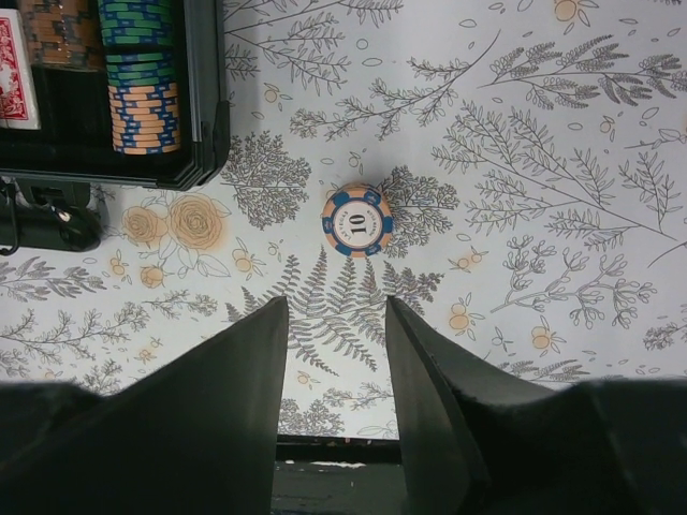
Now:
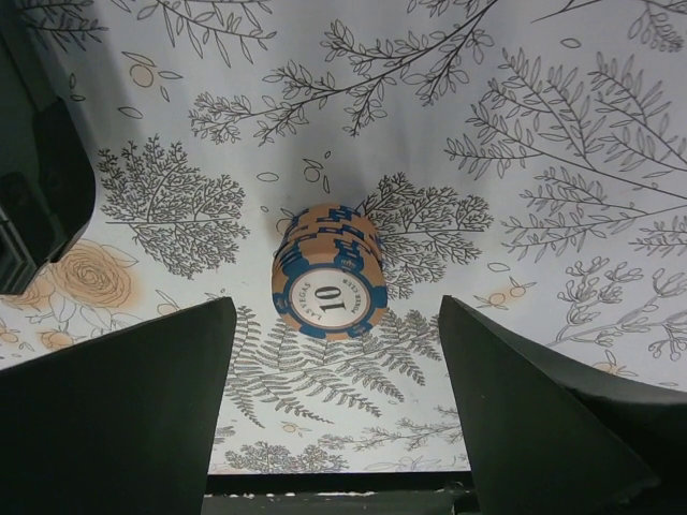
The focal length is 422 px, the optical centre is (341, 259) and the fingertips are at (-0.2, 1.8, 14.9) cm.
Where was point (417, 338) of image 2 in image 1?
[408, 293]
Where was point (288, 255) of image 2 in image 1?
[336, 195]
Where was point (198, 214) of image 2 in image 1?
[279, 182]
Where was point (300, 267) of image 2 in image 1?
[343, 199]
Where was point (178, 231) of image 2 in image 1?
[264, 193]
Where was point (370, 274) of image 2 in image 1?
[384, 209]
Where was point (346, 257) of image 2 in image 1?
[371, 195]
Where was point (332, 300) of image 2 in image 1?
[358, 225]
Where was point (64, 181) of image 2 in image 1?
[220, 139]
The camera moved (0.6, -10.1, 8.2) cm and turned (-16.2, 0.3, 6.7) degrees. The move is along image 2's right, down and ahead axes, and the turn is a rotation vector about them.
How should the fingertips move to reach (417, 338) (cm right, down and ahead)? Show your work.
Same point in image 1: (408, 293)
Lens distortion: small
With the camera's turn undone = (408, 293) rotated by (16.2, -0.3, -6.7) degrees = (404, 165)
Shift in y = 165 - 338 = -173 px
Pixels from centre = 165 - 259 = -94 px
Depth = (focal length × move down - pixels from centre × move ahead) / shift = (422 × (-10.1) - (-94) × 8.2) / (-173) = (-4262.2 - (-770.8)) / (-173) = -3491.4 / (-173) = 20.2 cm
Right of the camera = (x - centre x) × depth / focal length = (417 - 341) × 20.2 / 422 = 3.6 cm
Down from the camera = (y - centre y) × depth / focal length = (338 - 259) × 20.2 / 422 = 3.8 cm
Offset = (right, down, depth) - fingertips = (3.6, 3.8, 20.2) - (-0.2, 1.8, 14.9) = (3.8, 2.0, 5.3) cm
Between the fingers? no
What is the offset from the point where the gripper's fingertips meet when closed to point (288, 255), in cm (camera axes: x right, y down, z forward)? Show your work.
Same point in image 1: (336, 195)
Lens distortion: small
With the camera's turn undone = (336, 195) rotated by (16.2, -0.3, -6.7) degrees = (318, 65)
Shift in y = 65 - 255 = -190 px
Pixels from centre = 65 - 259 = -194 px
Depth = (focal length × move down - pixels from centre × move ahead) / shift = (422 × (-10.1) - (-194) × 8.2) / (-190) = (-4262.2 - (-1590.8)) / (-190) = -2671.4 / (-190) = 14.1 cm
Right of the camera = (x - centre x) × depth / focal length = (288 - 341) × 14.1 / 422 = -1.8 cm
Down from the camera = (y - centre y) × depth / focal length = (255 - 259) × 14.1 / 422 = -0.1 cm
Offset = (right, down, depth) - fingertips = (-1.8, -0.1, 14.1) - (-0.2, 1.8, 14.9) = (-1.6, -1.9, -0.8) cm
Between the fingers? no
